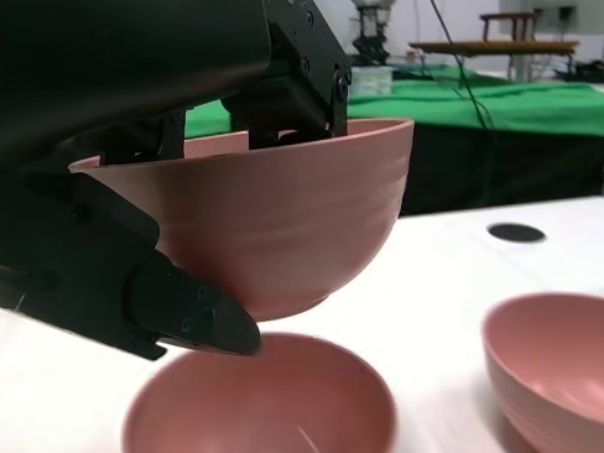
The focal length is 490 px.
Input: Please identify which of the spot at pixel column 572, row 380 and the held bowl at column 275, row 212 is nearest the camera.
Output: held bowl at column 275, row 212
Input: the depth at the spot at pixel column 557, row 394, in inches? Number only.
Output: 11.8
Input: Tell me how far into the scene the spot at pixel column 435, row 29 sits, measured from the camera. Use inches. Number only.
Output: 73.6
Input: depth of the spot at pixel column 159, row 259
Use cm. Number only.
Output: 10.1
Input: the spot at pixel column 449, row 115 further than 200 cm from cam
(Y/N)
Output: N
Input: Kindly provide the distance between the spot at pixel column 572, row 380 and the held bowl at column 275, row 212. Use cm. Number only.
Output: 26.6
